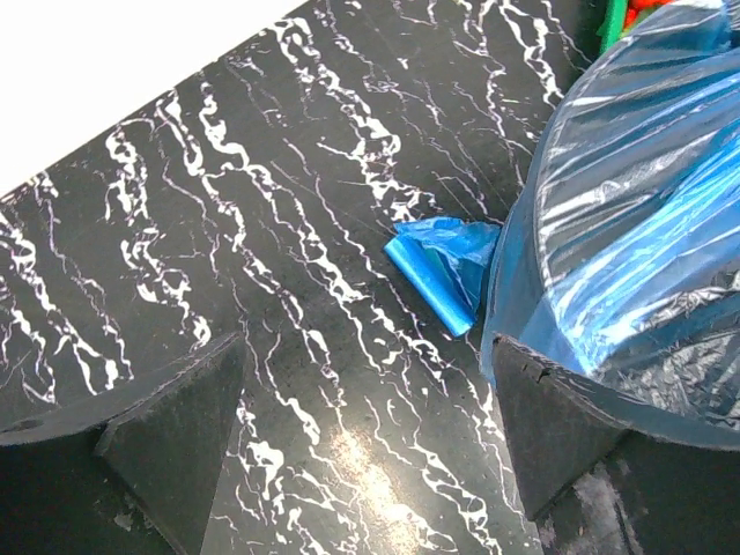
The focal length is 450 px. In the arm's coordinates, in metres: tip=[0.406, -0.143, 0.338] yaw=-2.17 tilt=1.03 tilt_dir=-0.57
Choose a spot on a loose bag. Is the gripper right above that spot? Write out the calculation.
Loose bag: at (437, 268)
Where the gripper would land: (383, 351)
Error right in the picture ≈ 0.055 m
Error up in the picture ≈ 0.083 m
Picture right, in the arm's axes = (cos(yaw), sin(yaw)) = (cos(-2.17), sin(-2.17)) = (-0.564, -0.826)
Picture up, in the arm's axes = (-sin(yaw), cos(yaw)) = (0.826, -0.564)
Move = error right × picture right + error up × picture up = 0.055 × (-0.564, -0.826) + 0.083 × (0.826, -0.564) = (0.038, -0.092) m
Goal = tip + move = (0.406, -0.143) + (0.038, -0.092) = (0.444, -0.235) m
Length of the move = √(0.038² + (-0.092)²) = 0.100 m
Lined up (within 0.02 m)? 0.100 ≥ 0.02, so no
